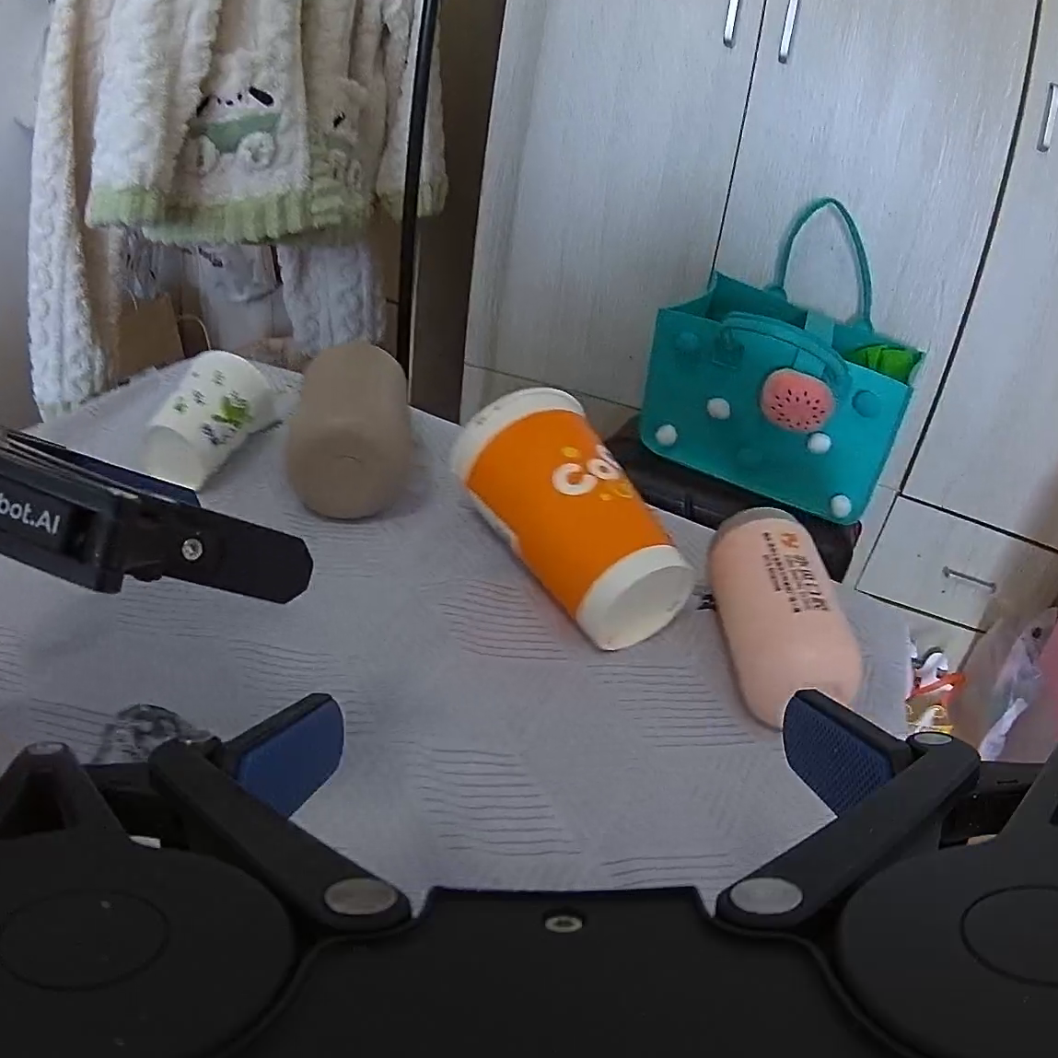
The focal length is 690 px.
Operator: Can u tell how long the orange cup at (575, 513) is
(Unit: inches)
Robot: Roughly 6.0 inches.
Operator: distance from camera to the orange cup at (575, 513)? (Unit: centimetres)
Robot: 33.3 centimetres.
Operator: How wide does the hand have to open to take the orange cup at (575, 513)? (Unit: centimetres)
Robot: 7.1 centimetres, roughly.
